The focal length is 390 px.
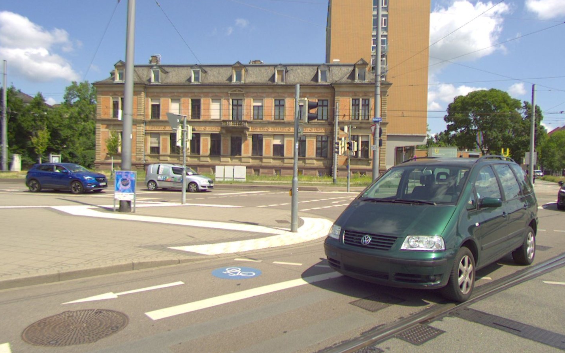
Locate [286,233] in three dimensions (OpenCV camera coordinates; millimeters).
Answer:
(87, 1284, 9278)

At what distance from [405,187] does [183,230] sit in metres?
4.97

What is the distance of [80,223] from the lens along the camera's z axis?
9148mm

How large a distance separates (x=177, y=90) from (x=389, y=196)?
151 ft

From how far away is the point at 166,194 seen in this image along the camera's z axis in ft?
67.4

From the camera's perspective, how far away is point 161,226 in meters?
9.28

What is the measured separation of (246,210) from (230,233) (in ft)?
16.4

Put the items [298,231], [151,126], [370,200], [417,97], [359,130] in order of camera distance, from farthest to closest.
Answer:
[417,97]
[151,126]
[359,130]
[298,231]
[370,200]

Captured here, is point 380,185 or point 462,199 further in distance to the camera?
point 380,185

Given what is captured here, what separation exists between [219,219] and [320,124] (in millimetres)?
36686

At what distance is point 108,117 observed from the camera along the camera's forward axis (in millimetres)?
48045

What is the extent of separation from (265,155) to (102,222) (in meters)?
37.8

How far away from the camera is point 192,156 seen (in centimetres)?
4811

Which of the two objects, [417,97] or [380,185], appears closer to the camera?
[380,185]

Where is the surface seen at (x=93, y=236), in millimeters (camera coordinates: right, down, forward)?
(-3739, 1145, 7663)

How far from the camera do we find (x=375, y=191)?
246 inches

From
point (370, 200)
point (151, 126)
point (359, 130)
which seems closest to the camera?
point (370, 200)

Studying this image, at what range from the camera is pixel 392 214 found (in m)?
4.96

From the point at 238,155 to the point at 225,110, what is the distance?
5567 mm

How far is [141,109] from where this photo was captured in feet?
157

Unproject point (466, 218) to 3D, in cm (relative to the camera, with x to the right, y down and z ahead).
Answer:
(219, 48, 473)

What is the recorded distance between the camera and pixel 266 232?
362 inches
